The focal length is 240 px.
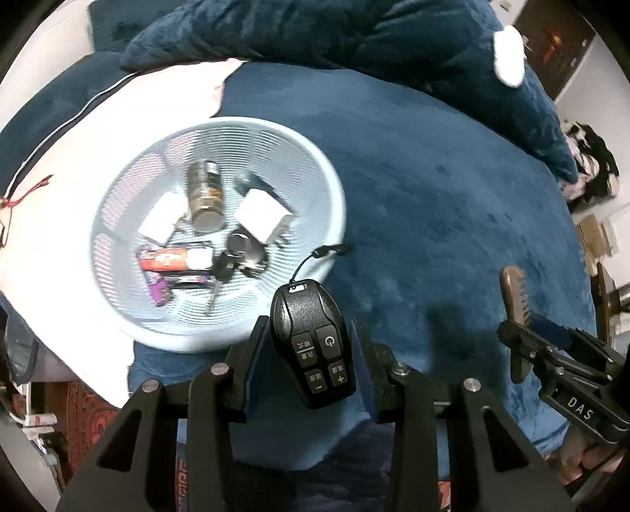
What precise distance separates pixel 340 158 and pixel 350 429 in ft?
1.111

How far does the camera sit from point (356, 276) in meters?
0.252

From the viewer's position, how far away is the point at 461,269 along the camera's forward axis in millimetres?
275

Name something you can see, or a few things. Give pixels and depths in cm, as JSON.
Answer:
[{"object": "jar", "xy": [205, 193], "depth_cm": 22.5}, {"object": "black remote", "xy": [313, 347], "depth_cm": 10.7}, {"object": "basket", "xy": [339, 205], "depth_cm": 19.8}]

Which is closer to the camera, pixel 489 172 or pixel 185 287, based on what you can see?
pixel 185 287

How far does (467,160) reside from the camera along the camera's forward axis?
392 millimetres

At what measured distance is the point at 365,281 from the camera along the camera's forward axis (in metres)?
0.251

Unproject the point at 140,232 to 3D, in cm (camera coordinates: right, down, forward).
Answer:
(-19.7, -3.4, 22.2)

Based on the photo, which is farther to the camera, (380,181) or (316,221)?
(380,181)

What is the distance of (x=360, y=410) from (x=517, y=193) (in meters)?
0.541

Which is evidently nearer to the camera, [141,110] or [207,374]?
[207,374]

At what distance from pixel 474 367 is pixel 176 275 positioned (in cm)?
34.6

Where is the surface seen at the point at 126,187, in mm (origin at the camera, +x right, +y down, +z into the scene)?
(-213, -86, 205)

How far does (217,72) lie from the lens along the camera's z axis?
16.66 inches

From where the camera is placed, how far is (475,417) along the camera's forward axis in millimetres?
48

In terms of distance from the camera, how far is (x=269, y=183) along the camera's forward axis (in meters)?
0.278

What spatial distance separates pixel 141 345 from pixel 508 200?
2.083 feet

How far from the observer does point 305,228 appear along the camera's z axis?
245 millimetres
